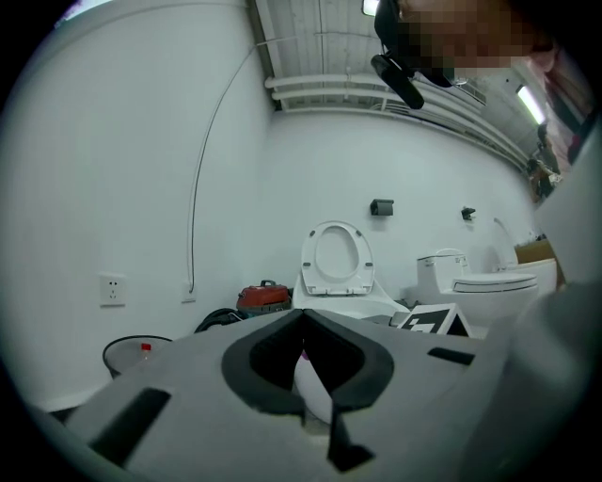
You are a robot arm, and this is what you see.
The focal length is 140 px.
camera depth of the spot at (224, 128) (cm)	69.5
the spot at (310, 115) or the spot at (381, 283) farther away	spot at (310, 115)
closest to lens, the spot at (287, 162) or the spot at (175, 232)	spot at (175, 232)
the spot at (194, 279) camera depth (cm)	56.5
Euclidean distance the spot at (287, 162) to the spot at (224, 128) (cm)	74.9
estimated 3D distance, the spot at (310, 115) to the spot at (194, 279) (cm)	217.4
the spot at (275, 168) distance to camera (cm)	135.4
